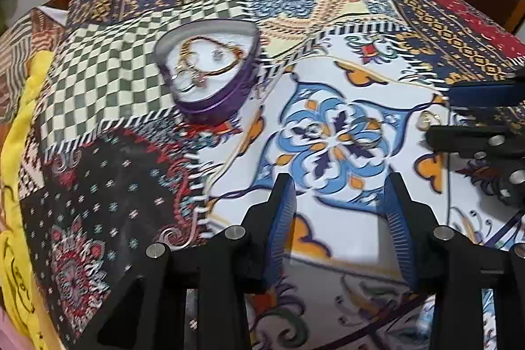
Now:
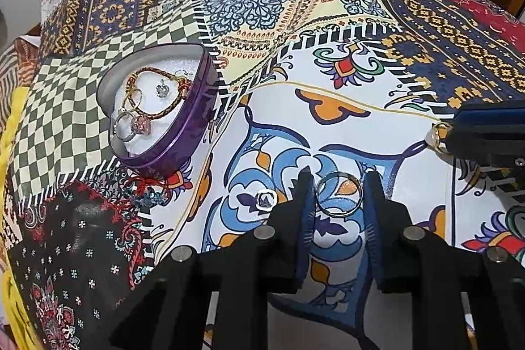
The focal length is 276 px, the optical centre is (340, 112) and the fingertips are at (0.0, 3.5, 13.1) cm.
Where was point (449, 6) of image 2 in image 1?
[449, 15]
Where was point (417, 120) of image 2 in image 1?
[422, 89]
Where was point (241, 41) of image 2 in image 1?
[280, 26]
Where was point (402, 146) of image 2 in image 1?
[412, 104]
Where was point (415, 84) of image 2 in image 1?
[420, 67]
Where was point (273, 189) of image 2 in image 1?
[320, 122]
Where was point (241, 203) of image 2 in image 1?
[295, 133]
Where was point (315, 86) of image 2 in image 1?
[348, 60]
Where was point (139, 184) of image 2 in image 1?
[189, 130]
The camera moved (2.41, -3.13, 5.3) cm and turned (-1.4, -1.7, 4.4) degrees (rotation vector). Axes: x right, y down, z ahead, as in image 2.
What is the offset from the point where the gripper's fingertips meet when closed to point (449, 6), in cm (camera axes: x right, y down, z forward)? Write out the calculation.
Match in image 1: (449, 15)
Lens distortion: too large to triangulate
Depth by eye ≈ 28.0 cm
Right of the camera ≈ 12.4 cm
Down from the camera ≈ -12.1 cm
Offset = (right, down, depth) - fingertips = (12.4, -12.1, 28.0) - (0.0, 3.5, 13.1) = (12.4, -15.6, 14.9) cm
Between the fingers? no
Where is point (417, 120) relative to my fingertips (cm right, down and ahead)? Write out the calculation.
Match in image 1: (422, 89)
Lens distortion: small
With the camera's turn undone = (422, 89) rotated by (1.4, 1.7, -4.4) degrees = (429, 75)
Parallax in y = 75 - 120 = -45 px
Pixels from centre = 75 - 112 = -37 px
Depth = (focal length * move down - pixels from centre * move ahead) / parallax = (276 * (-3.13) - (-37) * 5.3) / (-45) = (-863.88 - (-196.1)) / (-45) = -667.78 / (-45) = 14.8 cm
Right of the camera = (x - centre x) * depth / focal length = (417 - 340) * 14.8 / 276 = 4.1 cm
Down from the camera = (y - centre y) * depth / focal length = (120 - 112) * 14.8 / 276 = 0.4 cm
Offset = (right, down, depth) - fingertips = (4.1, 0.4, 14.8) - (0.0, 3.5, 13.1) = (4.1, -3.1, 1.7) cm
Between the fingers? no
